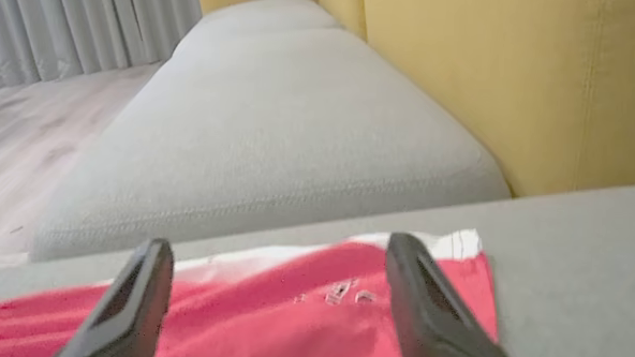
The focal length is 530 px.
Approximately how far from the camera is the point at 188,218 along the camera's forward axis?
0.560 metres

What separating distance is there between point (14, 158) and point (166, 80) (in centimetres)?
123.3

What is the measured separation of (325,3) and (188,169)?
1.756 m

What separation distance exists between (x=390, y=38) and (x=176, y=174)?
2.445 ft

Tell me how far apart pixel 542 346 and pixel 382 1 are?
3.717ft

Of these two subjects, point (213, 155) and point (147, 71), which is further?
point (147, 71)

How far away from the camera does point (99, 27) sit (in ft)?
11.218

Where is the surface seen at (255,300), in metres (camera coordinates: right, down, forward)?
(-0.033, 0.066, 0.281)

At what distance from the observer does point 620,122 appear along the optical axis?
20.46 inches

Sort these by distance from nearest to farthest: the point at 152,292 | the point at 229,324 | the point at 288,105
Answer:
the point at 152,292 < the point at 229,324 < the point at 288,105

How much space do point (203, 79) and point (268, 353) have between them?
847mm

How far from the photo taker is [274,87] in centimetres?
86.3

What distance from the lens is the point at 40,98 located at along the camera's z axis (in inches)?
116.72

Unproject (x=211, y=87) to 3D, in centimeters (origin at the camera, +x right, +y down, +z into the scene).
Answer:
(-18.2, -15.6, 91.1)

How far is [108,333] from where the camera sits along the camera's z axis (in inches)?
2.92

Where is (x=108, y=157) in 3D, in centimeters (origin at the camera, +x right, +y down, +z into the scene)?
(-27.7, -2.9, 68.7)

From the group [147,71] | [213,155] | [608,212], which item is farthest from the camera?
[147,71]

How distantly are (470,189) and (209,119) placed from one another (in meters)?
0.359

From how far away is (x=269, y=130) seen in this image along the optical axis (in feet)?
2.207

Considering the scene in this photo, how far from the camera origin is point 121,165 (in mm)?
645

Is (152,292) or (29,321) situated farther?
(29,321)

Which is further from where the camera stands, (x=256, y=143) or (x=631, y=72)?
(x=256, y=143)

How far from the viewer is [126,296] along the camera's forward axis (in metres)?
0.086
